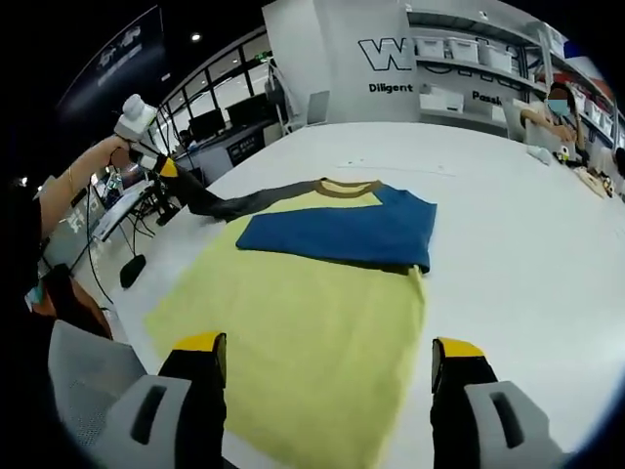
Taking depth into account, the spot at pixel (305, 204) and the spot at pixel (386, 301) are 191 mm apart.
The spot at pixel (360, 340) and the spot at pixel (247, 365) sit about 107 mm from each other.
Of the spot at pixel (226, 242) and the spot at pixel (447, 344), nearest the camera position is the spot at pixel (447, 344).
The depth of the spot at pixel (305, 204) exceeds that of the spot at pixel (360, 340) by 148 mm.
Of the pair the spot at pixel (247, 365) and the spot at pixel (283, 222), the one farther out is the spot at pixel (283, 222).
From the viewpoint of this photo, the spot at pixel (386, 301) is 185 mm away.
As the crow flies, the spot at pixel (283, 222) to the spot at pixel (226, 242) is 95 mm.
